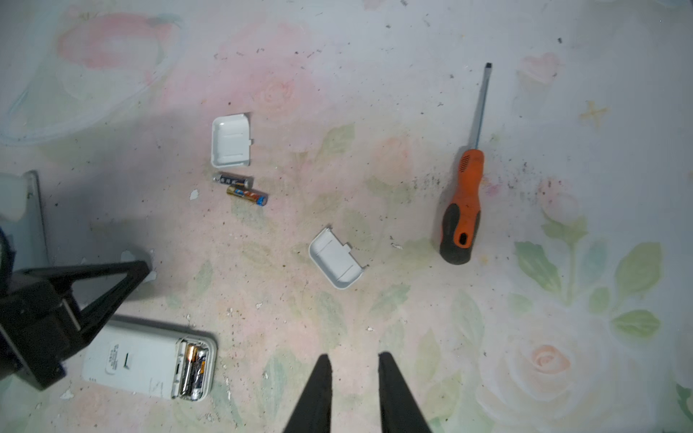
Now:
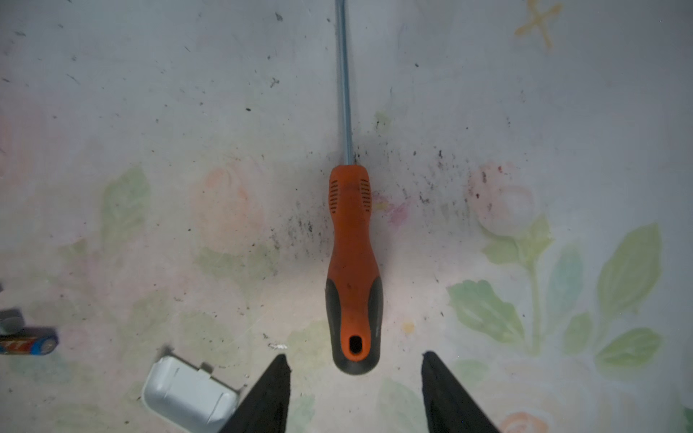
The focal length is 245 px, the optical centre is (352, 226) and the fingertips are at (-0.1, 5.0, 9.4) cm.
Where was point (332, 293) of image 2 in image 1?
[453, 210]
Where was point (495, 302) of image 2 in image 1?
[544, 261]
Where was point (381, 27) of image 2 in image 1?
[505, 94]
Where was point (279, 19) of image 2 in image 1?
[451, 77]
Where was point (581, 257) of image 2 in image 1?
[606, 249]
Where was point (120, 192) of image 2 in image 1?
[336, 134]
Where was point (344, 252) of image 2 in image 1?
[466, 191]
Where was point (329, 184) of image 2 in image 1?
[461, 159]
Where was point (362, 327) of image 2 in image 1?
[469, 230]
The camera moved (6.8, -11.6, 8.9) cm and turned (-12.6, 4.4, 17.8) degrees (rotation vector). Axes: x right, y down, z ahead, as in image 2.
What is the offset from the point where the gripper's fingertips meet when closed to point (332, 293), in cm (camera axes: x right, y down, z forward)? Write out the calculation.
In image 1: (453, 210)
Lens distortion: small
With the camera's turn undone = (453, 210) rotated by (12.6, -4.4, -17.8) degrees = (418, 128)
Disparity in y = 128 - 293 = -165 px
Pixels from centre = 128 - 226 = -98 px
Depth = (focal length * move down - pixels from centre * move ahead) / disparity = (245 * (-11.6) - (-98) * 8.9) / (-165) = (-2842 - (-872.2)) / (-165) = -1969.8 / (-165) = 11.9 cm
Right of the camera: about -0.9 cm
Down from the camera: about 3.0 cm
From the fingertips = (right, down, depth) - fingertips = (-0.9, 3.0, 11.9) - (-0.1, 5.0, 9.4) = (-0.8, -2.0, 2.5) cm
Between the fingers? no
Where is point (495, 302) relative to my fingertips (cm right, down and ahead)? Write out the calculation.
In image 1: (544, 261)
Lens distortion: small
With the camera's turn undone = (544, 261) rotated by (12.6, -4.4, -17.8) degrees = (512, 152)
Disparity in y = 152 - 302 = -150 px
Pixels from centre = 152 - 226 = -74 px
Depth = (focal length * move down - pixels from centre * move ahead) / disparity = (245 * (-11.6) - (-74) * 8.9) / (-150) = (-2842 - (-658.6)) / (-150) = -2183.4 / (-150) = 14.6 cm
Right of the camera: about 8.6 cm
Down from the camera: about 4.2 cm
From the fingertips = (right, down, depth) - fingertips = (8.6, 4.2, 14.6) - (-0.1, 5.0, 9.4) = (8.7, -0.8, 5.2) cm
Between the fingers? no
